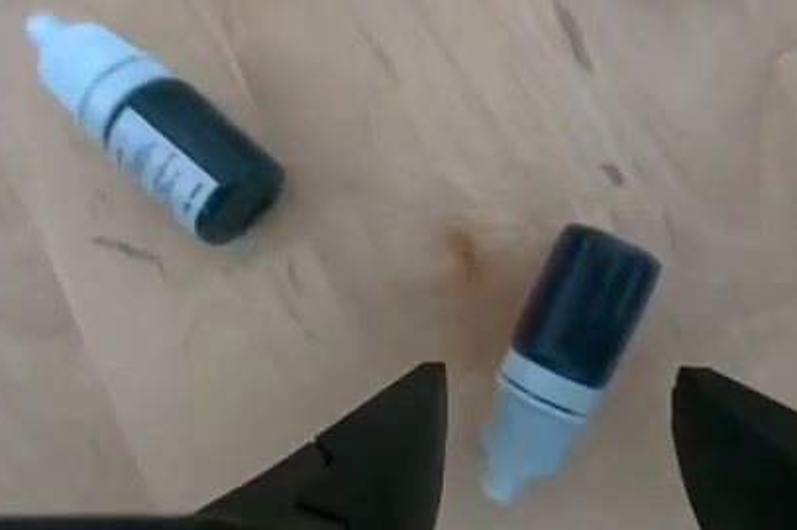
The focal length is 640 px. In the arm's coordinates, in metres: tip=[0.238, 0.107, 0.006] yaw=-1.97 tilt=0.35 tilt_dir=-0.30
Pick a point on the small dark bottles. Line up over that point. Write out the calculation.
Small dark bottles: at (574, 342)
Spot straight below the gripper: (556, 385)
Offset right in the image ≈ 0.002 m
Offset up in the image ≈ 0.007 m
Image right, in the arm's axes = (cos(yaw), sin(yaw)) = (cos(-1.97), sin(-1.97)) = (-0.389, -0.921)
Image up, in the arm's axes = (-sin(yaw), cos(yaw)) = (0.921, -0.389)
Move = offset right × image right + offset up × image up = 0.002 × (-0.389, -0.921) + 0.007 × (0.921, -0.389) = (0.006, -0.005) m
Goal = tip + move = (0.238, 0.107) + (0.006, -0.005) = (0.244, 0.102) m
Distance to move = √(0.006² + (-0.005)²) = 0.008 m
Lined up before the move (within 0.02 m)? 0.008 < 0.02, so yes
